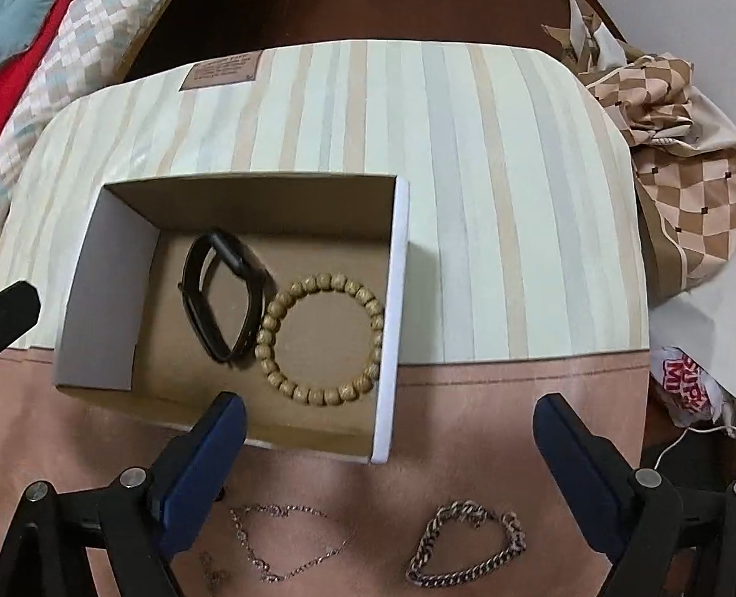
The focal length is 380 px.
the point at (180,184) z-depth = 183 millimetres.
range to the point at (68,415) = 222 millimetres.
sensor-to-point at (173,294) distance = 235 millimetres.
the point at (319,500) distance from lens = 198 millimetres.
